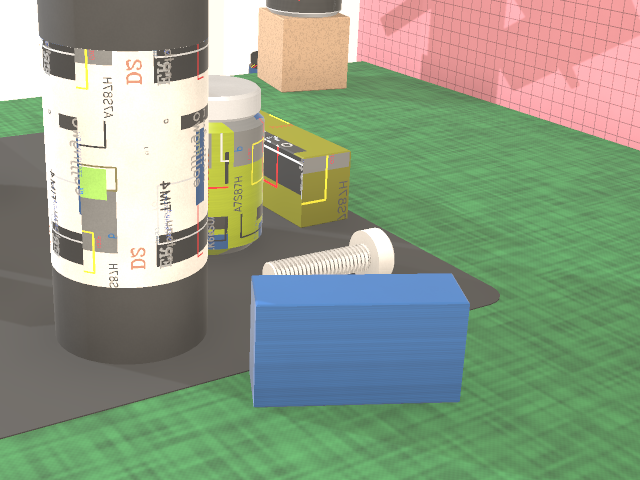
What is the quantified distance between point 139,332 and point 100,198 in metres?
0.068

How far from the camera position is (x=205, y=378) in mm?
492

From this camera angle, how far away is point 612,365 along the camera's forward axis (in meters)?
0.523

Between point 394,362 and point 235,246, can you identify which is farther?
point 235,246

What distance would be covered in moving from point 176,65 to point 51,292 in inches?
6.91

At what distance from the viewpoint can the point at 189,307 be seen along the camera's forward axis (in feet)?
1.667

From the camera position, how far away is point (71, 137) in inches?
18.28

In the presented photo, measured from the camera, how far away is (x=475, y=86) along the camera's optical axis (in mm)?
1031

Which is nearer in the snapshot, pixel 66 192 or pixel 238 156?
pixel 66 192

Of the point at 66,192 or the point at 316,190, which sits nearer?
the point at 66,192

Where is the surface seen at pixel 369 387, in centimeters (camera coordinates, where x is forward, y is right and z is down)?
(47.3, 2.2, 6.6)

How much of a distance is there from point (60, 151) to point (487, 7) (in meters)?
0.621

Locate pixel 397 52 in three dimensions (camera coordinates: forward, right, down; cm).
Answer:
(111.8, 8.2, -19.9)

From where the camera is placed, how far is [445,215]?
71.5cm

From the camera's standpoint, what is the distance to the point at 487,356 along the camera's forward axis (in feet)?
1.726

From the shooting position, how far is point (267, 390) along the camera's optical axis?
467mm

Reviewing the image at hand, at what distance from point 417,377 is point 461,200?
0.291m
